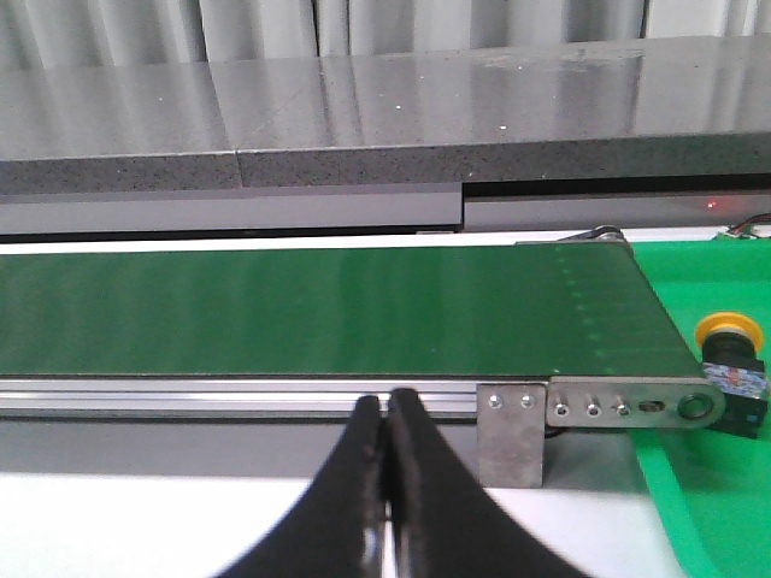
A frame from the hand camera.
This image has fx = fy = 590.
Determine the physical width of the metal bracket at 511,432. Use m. 0.034
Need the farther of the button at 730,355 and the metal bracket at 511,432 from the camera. button
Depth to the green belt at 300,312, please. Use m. 0.356
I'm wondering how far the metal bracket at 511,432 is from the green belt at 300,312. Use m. 0.139
